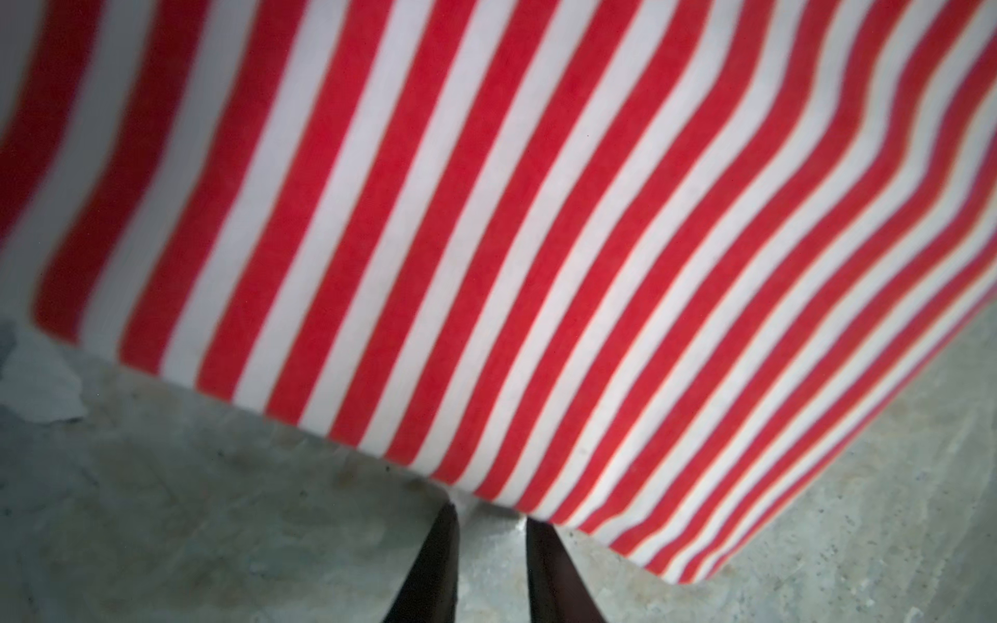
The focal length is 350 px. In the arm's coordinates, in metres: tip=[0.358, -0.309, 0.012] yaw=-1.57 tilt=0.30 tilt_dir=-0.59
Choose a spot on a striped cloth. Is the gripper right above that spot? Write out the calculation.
Striped cloth: at (579, 252)
Going straight down, the gripper lands at: (485, 504)
Gap right in the image ≈ 0.014 m
Gap up in the image ≈ 0.068 m
Image right, in the arm's axes = (cos(yaw), sin(yaw)) = (cos(-1.57), sin(-1.57)) = (0.001, -1.000)
Image up, in the arm's axes = (-sin(yaw), cos(yaw)) = (1.000, 0.001)
Move = gap right × image right + gap up × image up = 0.014 × (0.001, -1.000) + 0.068 × (1.000, 0.001) = (0.068, -0.014) m
Target = tip + move = (0.358, -0.309) + (0.068, -0.014) = (0.426, -0.323) m
Length of the move = √(0.068² + (-0.014)²) = 0.069 m
Lined up (within 0.02 m)? 0.069 ≥ 0.02, so no
